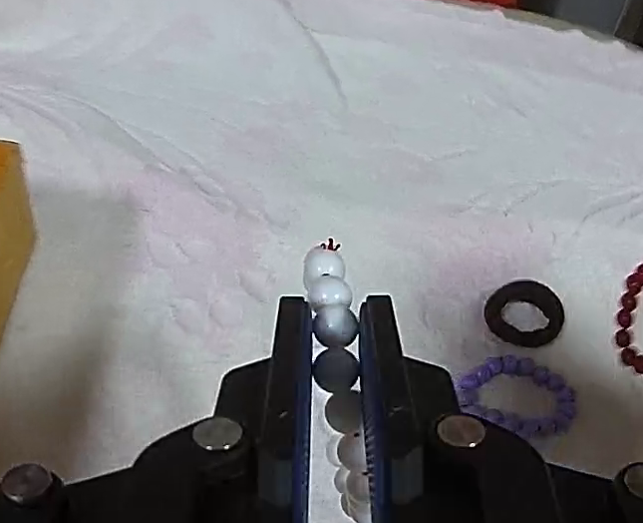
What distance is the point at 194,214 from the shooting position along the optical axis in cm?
33.4

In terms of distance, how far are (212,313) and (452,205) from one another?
17.1cm

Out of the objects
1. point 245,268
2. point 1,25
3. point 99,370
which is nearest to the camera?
point 99,370

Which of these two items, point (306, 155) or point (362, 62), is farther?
point (362, 62)

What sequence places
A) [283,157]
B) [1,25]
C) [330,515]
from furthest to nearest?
[1,25] > [283,157] > [330,515]

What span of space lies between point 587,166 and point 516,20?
35.3 cm

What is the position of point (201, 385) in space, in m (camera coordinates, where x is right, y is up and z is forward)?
(-0.052, -0.056, 0.265)

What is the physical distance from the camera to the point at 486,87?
52.1 cm

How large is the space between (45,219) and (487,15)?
1.897ft

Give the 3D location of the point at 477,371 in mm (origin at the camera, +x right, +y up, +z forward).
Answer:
(76, -56, 296)

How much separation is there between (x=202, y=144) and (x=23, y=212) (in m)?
0.147

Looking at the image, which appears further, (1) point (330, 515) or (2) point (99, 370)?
(2) point (99, 370)

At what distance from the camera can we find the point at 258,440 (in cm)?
8.7

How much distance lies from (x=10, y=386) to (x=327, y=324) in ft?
0.588

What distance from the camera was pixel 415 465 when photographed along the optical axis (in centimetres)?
8.2

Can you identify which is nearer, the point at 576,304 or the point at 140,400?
the point at 140,400

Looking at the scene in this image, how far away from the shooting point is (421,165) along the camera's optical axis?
41.2 centimetres

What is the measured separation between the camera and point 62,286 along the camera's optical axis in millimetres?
281

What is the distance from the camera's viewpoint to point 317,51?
49.8cm

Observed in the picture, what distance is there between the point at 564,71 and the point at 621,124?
0.103 meters

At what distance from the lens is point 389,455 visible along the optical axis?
0.084 metres

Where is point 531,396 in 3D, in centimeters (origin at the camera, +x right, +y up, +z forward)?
(10.4, -7.1, 29.2)

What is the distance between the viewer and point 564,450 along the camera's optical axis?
270mm
